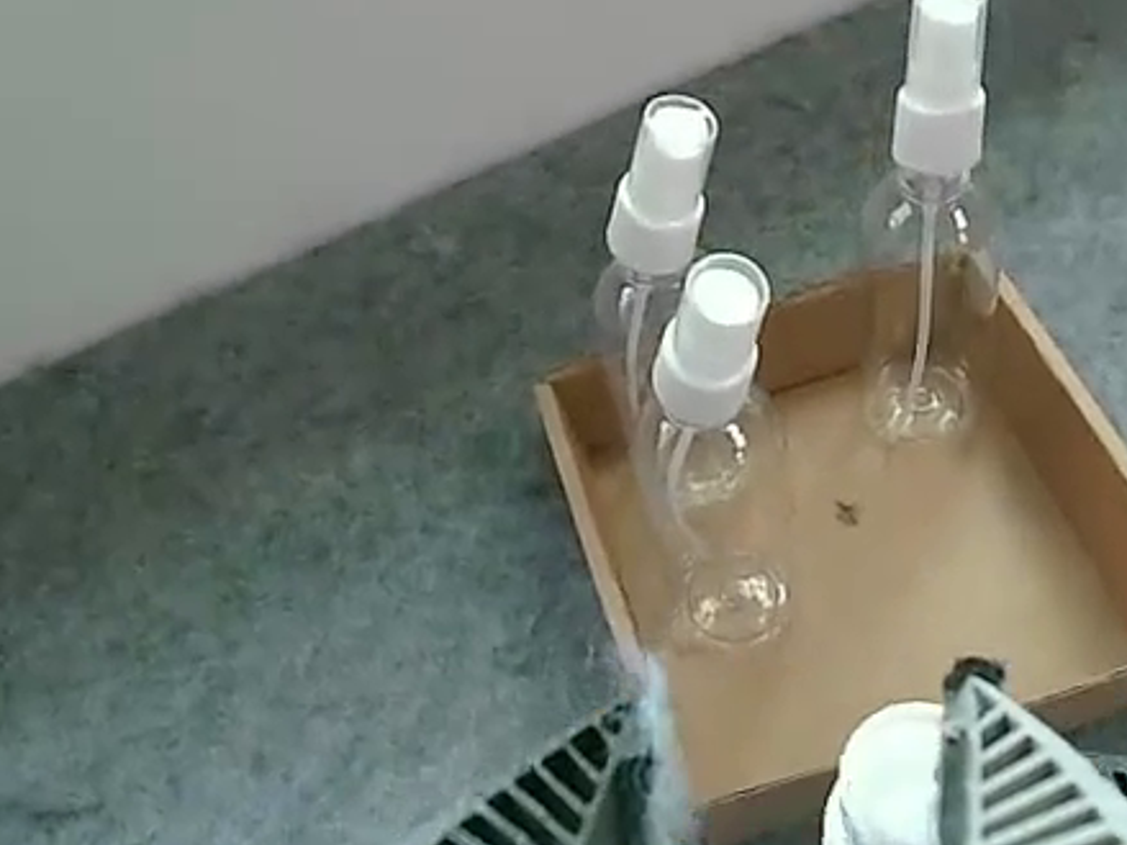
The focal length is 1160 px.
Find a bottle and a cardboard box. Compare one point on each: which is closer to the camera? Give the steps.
Bottle: pixel (925, 222), depth ≈ 31.3 cm
Cardboard box: pixel (1023, 543), depth ≈ 36.1 cm
Comparison: 31.3 < 36.1
Closer: bottle
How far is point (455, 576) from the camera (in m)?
0.378
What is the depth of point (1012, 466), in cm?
37.6
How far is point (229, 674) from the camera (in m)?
0.368
